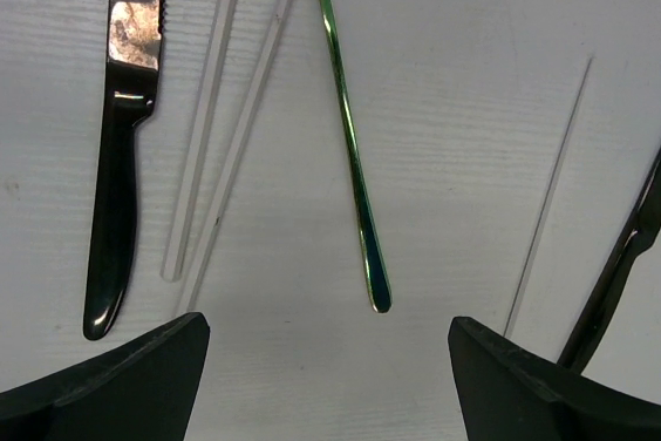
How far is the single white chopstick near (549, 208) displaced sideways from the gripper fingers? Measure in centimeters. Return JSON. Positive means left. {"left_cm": -11.0}
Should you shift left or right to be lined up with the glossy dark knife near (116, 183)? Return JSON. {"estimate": "left"}
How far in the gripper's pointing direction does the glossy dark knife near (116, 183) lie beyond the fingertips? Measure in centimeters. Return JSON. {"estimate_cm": 6.5}
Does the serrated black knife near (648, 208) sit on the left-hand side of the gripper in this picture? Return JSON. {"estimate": false}
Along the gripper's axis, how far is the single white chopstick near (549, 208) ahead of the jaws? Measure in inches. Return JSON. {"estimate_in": 3.6}
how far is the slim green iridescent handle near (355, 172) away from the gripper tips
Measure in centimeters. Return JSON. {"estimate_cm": 8.7}
